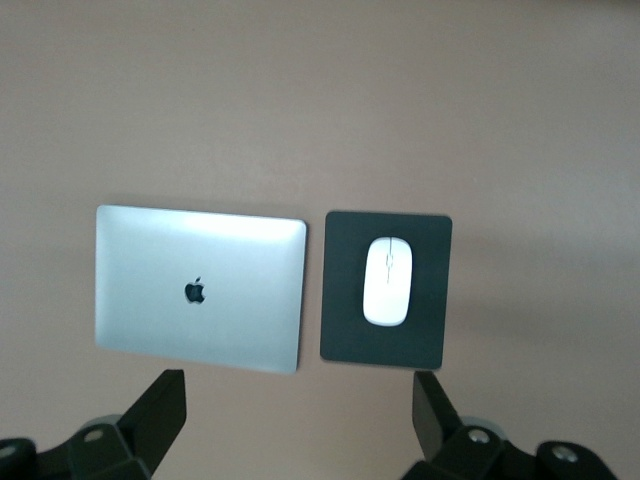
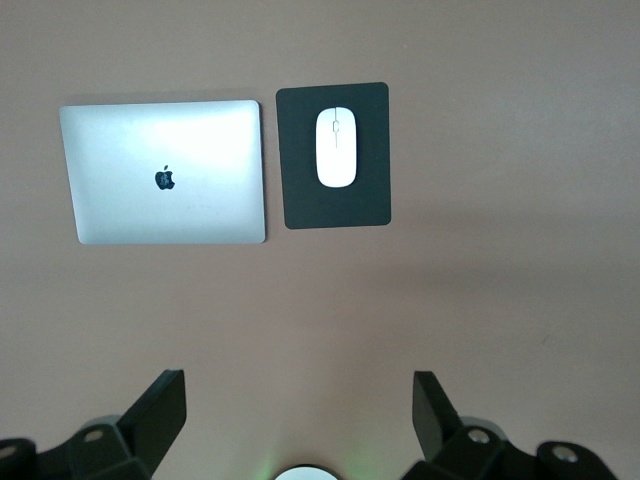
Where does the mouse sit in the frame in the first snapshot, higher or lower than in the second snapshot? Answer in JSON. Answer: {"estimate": "lower"}
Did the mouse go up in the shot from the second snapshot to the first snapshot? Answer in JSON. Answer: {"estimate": "no"}
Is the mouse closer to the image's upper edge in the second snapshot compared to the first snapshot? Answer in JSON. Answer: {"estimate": "yes"}
